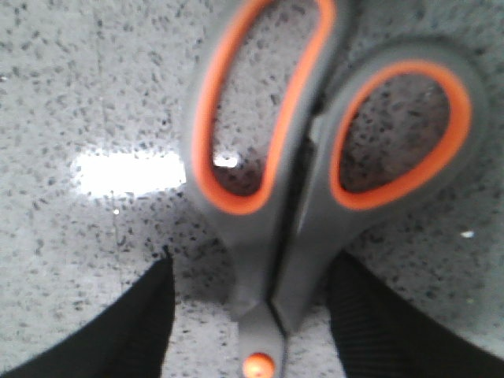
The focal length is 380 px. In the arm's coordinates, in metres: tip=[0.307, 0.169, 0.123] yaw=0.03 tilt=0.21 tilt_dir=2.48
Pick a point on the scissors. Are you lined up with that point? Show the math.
Scissors: at (279, 269)
Going straight down, the gripper lands at: (258, 279)
Error right in the image ≈ 0.006 m
Error up in the image ≈ 0.003 m
Image right, in the arm's axes = (cos(yaw), sin(yaw)) = (cos(0.03), sin(0.03)) = (1.000, 0.030)
Image up, in the arm's axes = (-sin(yaw), cos(yaw)) = (-0.030, 1.000)
Move = error right * image right + error up * image up = 0.006 * (1.000, 0.030) + 0.003 * (-0.030, 1.000) = (0.006, 0.003) m
Target = tip + move = (0.307, 0.169) + (0.006, 0.003) = (0.313, 0.172) m
Length of the move = sqrt(0.006^2 + 0.003^2) = 0.007 m
Lined up (within 0.02 m)? 0.007 < 0.02, so yes
